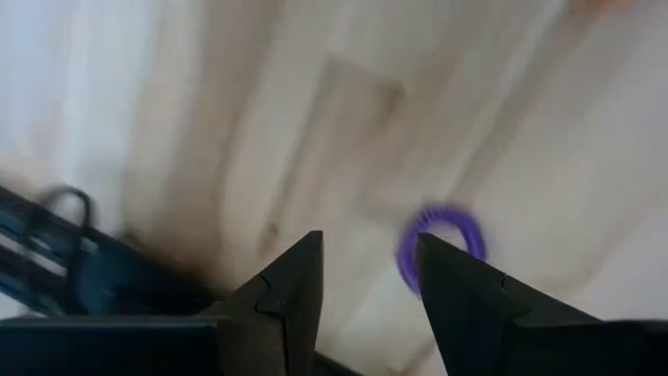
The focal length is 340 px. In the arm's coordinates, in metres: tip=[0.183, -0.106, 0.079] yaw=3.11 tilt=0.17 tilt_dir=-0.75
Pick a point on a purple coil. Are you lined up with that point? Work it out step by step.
Purple coil: pixel (436, 214)
Where the gripper would land: (373, 189)
Error right in the picture ≈ 0.035 m
Error up in the picture ≈ -0.013 m
Picture right, in the arm's axes = (cos(yaw), sin(yaw)) = (cos(3.11), sin(3.11)) = (-1.000, 0.032)
Picture up, in the arm's axes = (-sin(yaw), cos(yaw)) = (-0.032, -1.000)
Move = error right × picture right + error up × picture up = 0.035 × (-1.000, 0.032) + (-0.013) × (-0.032, -1.000) = (-0.035, 0.014) m
New position = tip + move = (0.183, -0.106) + (-0.035, 0.014) = (0.148, -0.092) m
Length of the move = √((-0.035)² + 0.014²) = 0.038 m
Lined up (within 0.02 m)? 0.038 ≥ 0.02, so no
